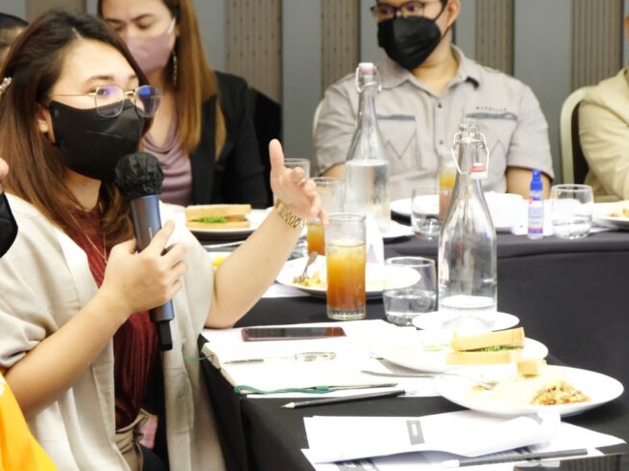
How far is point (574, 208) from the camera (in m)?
3.781
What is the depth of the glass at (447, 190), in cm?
389.0
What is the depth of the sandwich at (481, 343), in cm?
282.1
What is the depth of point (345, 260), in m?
3.125
